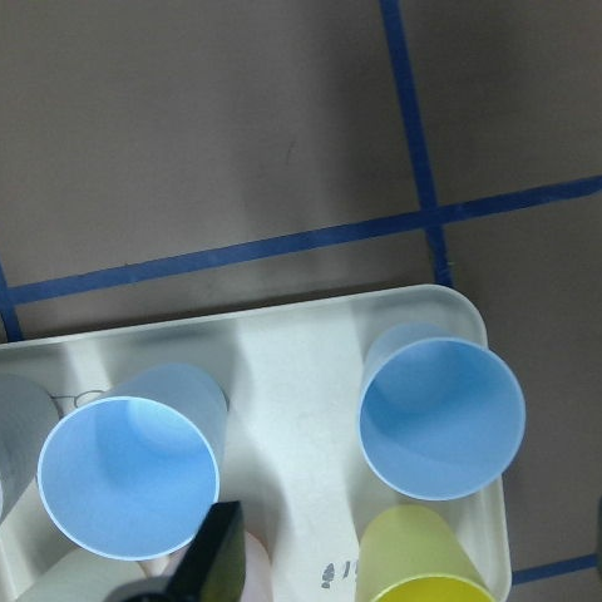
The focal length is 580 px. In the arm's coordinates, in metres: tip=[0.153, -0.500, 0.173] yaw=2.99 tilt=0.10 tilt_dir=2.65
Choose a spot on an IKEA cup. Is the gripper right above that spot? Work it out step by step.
IKEA cup: pixel (411, 561)
Spot straight below the gripper: (368, 361)
Gap right in the image ≈ 0.016 m
Gap up in the image ≈ -0.094 m
Image right, in the arm's axes = (cos(yaw), sin(yaw)) = (cos(2.99), sin(2.99)) = (-0.989, 0.151)
Image up, in the arm's axes = (-sin(yaw), cos(yaw)) = (-0.151, -0.989)
Move = gap right × image right + gap up × image up = 0.016 × (-0.989, 0.151) + (-0.094) × (-0.151, -0.989) = (-0.002, 0.095) m
New position = tip + move = (0.153, -0.500) + (-0.002, 0.095) = (0.151, -0.405) m
Distance to move = √((-0.002)² + 0.095²) = 0.095 m
Lined up (within 0.02 m)? 0.095 ≥ 0.02, so no
